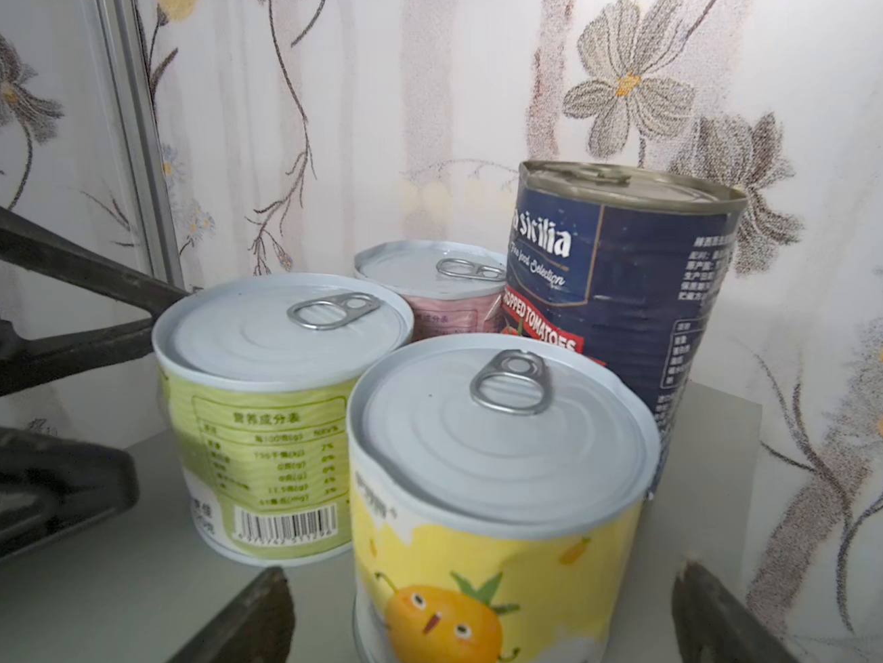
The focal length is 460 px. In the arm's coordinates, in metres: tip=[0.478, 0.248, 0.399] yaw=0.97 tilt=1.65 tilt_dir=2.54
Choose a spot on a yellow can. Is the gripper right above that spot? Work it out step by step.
Yellow can: pixel (502, 438)
Where the gripper would land: (476, 595)
Offset right in the picture ≈ 0.004 m
Offset up in the picture ≈ 0.022 m
Picture right, in the arm's axes = (cos(yaw), sin(yaw)) = (cos(0.97), sin(0.97)) = (0.565, 0.825)
Picture up, in the arm's axes = (-sin(yaw), cos(yaw)) = (-0.825, 0.565)
Move = offset right * picture right + offset up * picture up = 0.004 * (0.565, 0.825) + 0.022 * (-0.825, 0.565) = (-0.016, 0.016) m
New position = tip + move = (0.478, 0.248) + (-0.016, 0.016) = (0.462, 0.264) m
Length of the move = sqrt((-0.016)^2 + 0.016^2) = 0.023 m
Lined up (within 0.02 m)? 0.023 >= 0.02, so no
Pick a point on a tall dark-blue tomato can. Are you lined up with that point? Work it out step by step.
Tall dark-blue tomato can: pixel (619, 237)
Where the gripper would land: (476, 595)
Offset right in the picture ≈ 0.033 m
Offset up in the picture ≈ 0.053 m
Picture right, in the arm's axes = (cos(yaw), sin(yaw)) = (cos(0.97), sin(0.97)) = (0.565, 0.825)
Picture up, in the arm's axes = (-sin(yaw), cos(yaw)) = (-0.825, 0.565)
Move = offset right * picture right + offset up * picture up = 0.033 * (0.565, 0.825) + 0.053 * (-0.825, 0.565) = (-0.025, 0.057) m
New position = tip + move = (0.478, 0.248) + (-0.025, 0.057) = (0.453, 0.305) m
Length of the move = sqrt((-0.025)^2 + 0.057^2) = 0.062 m
Lined up (within 0.02 m)? 0.062 >= 0.02, so no
